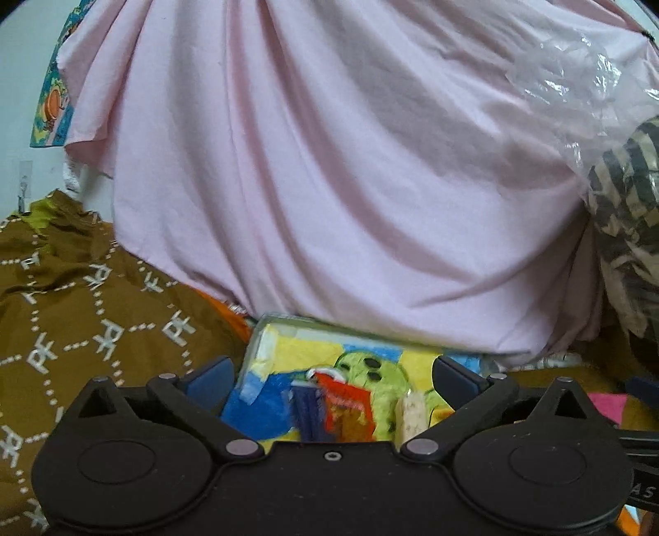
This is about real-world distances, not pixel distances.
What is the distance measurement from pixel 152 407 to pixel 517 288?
50.4 centimetres

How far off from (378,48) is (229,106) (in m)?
0.206

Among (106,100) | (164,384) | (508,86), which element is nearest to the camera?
(164,384)

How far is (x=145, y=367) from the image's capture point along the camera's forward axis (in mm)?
224

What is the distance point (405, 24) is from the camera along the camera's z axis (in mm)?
322

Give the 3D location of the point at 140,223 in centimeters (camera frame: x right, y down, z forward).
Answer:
(-25.8, -8.3, 34.9)

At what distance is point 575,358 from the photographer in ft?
1.274

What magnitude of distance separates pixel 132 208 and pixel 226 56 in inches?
9.32

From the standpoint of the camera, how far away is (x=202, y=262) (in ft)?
1.235

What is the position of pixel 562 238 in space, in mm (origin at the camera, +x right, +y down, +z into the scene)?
(398, -81, 426)

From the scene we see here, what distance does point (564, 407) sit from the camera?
74 millimetres

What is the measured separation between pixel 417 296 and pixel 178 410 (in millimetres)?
368

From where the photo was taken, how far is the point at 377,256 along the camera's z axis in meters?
0.401

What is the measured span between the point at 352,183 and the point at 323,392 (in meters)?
0.254

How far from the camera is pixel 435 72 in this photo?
339 millimetres

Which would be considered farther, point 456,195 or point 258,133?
point 456,195

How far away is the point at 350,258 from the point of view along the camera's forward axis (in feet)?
1.277

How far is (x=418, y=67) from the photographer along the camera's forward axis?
32.8cm

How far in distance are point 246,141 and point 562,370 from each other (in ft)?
1.834

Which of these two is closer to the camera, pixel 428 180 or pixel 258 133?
pixel 258 133

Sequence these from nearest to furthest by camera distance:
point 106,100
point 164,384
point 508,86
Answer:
point 164,384 < point 106,100 < point 508,86

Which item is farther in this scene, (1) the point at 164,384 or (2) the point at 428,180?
(2) the point at 428,180

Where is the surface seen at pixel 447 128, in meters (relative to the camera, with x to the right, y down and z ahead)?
(0.153, -0.211, 0.358)
